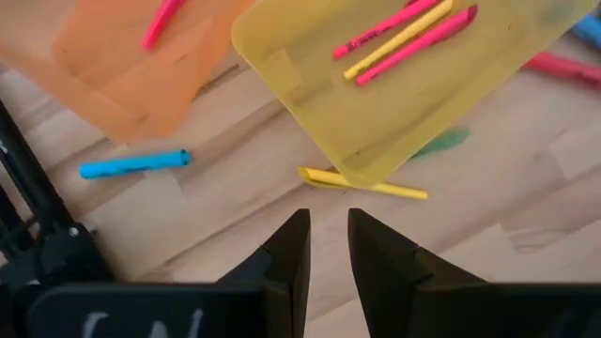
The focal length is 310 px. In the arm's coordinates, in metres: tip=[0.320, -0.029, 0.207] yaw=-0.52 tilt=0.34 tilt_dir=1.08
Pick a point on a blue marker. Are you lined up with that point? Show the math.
Blue marker: at (131, 164)
Spot straight below the gripper: (315, 187)
Offset right in the image ≈ -0.198 m
Offset up in the image ≈ 0.026 m
Image right, in the arm's axes = (cos(yaw), sin(yaw)) = (cos(-0.52), sin(-0.52)) = (0.868, -0.497)
Image up, in the arm's axes = (-sin(yaw), cos(yaw)) = (0.497, 0.868)
Move = offset right × image right + offset up × image up = -0.198 × (0.868, -0.497) + 0.026 × (0.497, 0.868) = (-0.159, 0.121) m
Goal = tip + move = (0.320, -0.029) + (-0.159, 0.121) = (0.161, 0.092) m
Distance to move = √((-0.159)² + 0.121²) = 0.200 m
Lined up (within 0.02 m)? 0.200 ≥ 0.02, so no
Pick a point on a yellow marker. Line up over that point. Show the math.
Yellow marker: at (396, 191)
Spot straight below the gripper: (315, 187)
Offset right in the image ≈ 0.084 m
Offset up in the image ≈ -0.005 m
Image right, in the arm's axes = (cos(yaw), sin(yaw)) = (cos(-0.52), sin(-0.52)) = (0.868, -0.497)
Image up, in the arm's axes = (-sin(yaw), cos(yaw)) = (0.497, 0.868)
Move = offset right × image right + offset up × image up = 0.084 × (0.868, -0.497) + (-0.005) × (0.497, 0.868) = (0.070, -0.046) m
Goal = tip + move = (0.320, -0.029) + (0.070, -0.046) = (0.390, -0.075) m
Distance to move = √(0.070² + (-0.046)²) = 0.084 m
Lined up before moving (within 0.02 m)? 0.084 ≥ 0.02, so no
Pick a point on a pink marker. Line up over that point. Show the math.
Pink marker: at (161, 22)
Spot straight below the gripper: (315, 187)
Offset right in the image ≈ -0.162 m
Offset up in the image ≈ 0.178 m
Image right, in the arm's axes = (cos(yaw), sin(yaw)) = (cos(-0.52), sin(-0.52)) = (0.868, -0.497)
Image up, in the arm's axes = (-sin(yaw), cos(yaw)) = (0.497, 0.868)
Move = offset right × image right + offset up × image up = -0.162 × (0.868, -0.497) + 0.178 × (0.497, 0.868) = (-0.052, 0.235) m
Goal = tip + move = (0.320, -0.029) + (-0.052, 0.235) = (0.268, 0.206) m
Distance to move = √((-0.052)² + 0.235²) = 0.241 m
Lined up before moving (within 0.02 m)? 0.241 ≥ 0.02, so no
